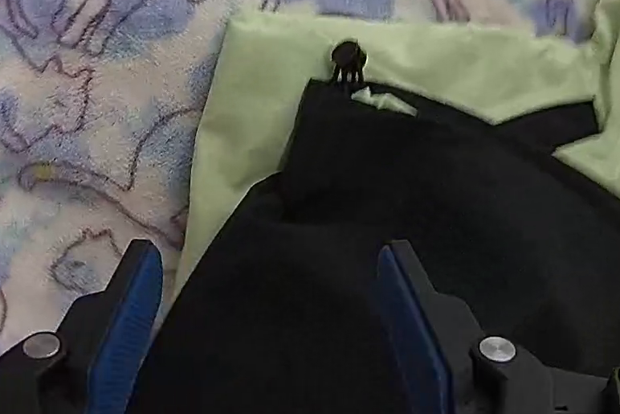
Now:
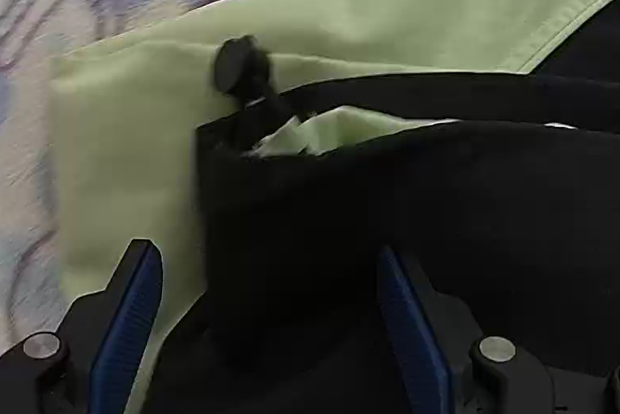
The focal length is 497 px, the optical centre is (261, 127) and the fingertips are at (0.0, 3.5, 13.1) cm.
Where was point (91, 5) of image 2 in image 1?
out of view
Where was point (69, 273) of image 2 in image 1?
[202, 134]
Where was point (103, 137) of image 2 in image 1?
[255, 62]
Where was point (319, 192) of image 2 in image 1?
[364, 129]
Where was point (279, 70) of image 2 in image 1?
[360, 66]
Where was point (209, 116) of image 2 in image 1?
[318, 75]
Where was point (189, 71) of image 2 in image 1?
[316, 47]
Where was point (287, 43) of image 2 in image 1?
[368, 54]
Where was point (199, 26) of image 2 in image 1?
[327, 26]
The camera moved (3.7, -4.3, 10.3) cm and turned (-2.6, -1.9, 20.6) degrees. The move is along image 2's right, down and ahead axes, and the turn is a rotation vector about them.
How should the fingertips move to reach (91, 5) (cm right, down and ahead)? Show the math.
In image 1: out of view, so can't triangulate
Estimated depth ~ 15.6 cm
Right of the camera ~ -5.7 cm
Down from the camera ~ -4.1 cm
Offset = (right, down, depth) - fingertips = (-5.7, -4.1, 15.6) - (0.0, 3.5, 13.1) = (-5.7, -7.6, 2.5) cm
Would the fingertips close on that exact spot? no
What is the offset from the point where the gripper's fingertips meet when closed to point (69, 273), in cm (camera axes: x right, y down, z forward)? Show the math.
In image 1: (202, 134)
Lens distortion: too large to triangulate
Estimated depth ~ 14.6 cm
Right of the camera ~ -6.2 cm
Down from the camera ~ 4.7 cm
Offset = (right, down, depth) - fingertips = (-6.2, 4.7, 14.6) - (0.0, 3.5, 13.1) = (-6.2, 1.2, 1.5) cm
Would the fingertips close on that exact spot? no
